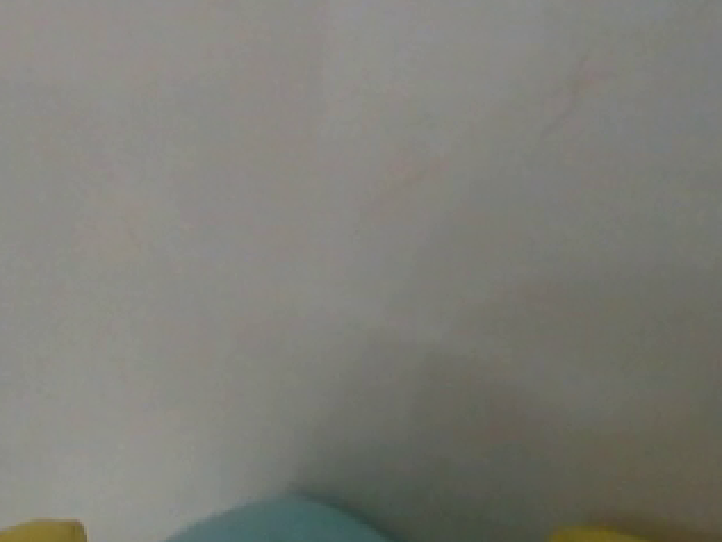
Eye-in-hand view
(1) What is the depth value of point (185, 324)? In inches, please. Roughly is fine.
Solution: 5 inches
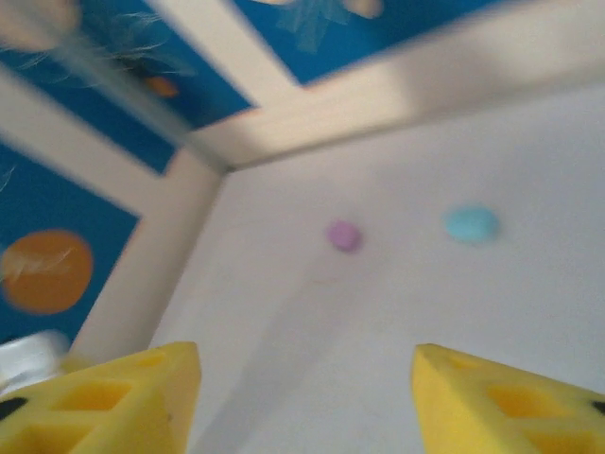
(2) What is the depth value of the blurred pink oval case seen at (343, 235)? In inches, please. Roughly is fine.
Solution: 23 inches
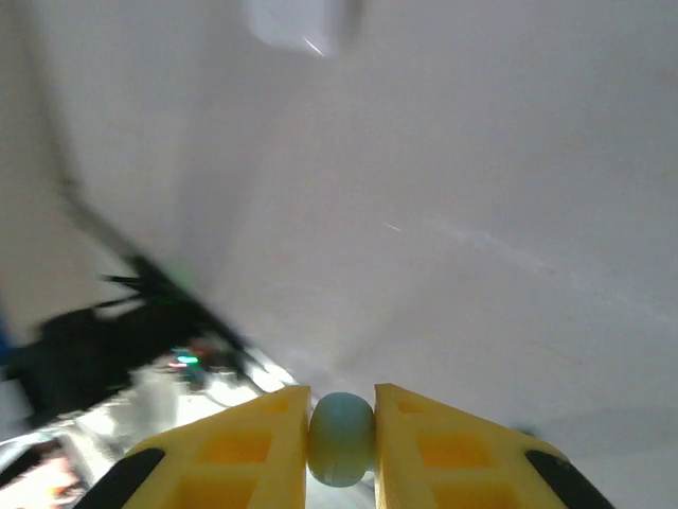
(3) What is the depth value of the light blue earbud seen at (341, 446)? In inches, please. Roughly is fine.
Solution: 3 inches
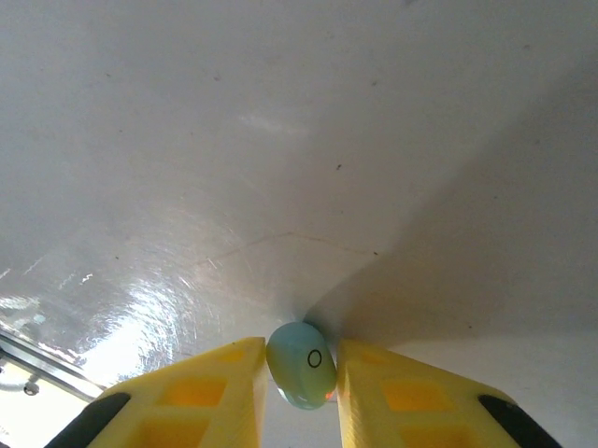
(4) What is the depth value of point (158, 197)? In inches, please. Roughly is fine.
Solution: 3 inches
